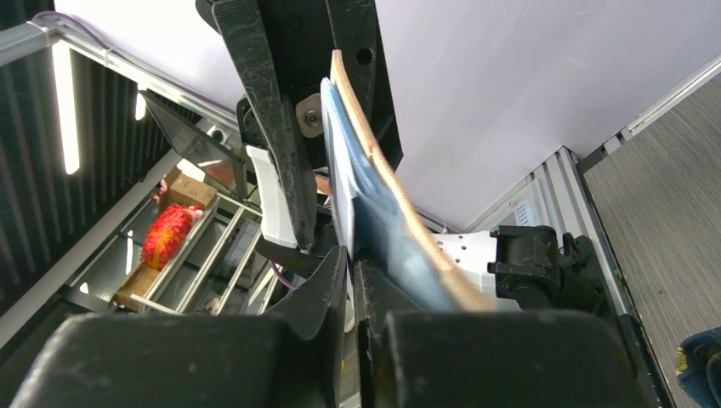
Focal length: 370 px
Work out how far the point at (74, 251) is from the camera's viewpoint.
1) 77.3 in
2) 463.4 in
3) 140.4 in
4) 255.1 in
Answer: 3
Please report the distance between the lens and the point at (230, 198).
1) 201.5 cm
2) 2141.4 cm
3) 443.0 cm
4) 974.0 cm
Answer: 3
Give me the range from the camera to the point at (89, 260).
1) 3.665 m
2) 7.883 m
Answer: 1
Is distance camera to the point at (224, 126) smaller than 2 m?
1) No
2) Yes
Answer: 2
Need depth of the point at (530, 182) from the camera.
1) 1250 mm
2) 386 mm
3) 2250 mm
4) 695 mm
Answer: 4
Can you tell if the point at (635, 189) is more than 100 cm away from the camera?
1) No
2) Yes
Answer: 1
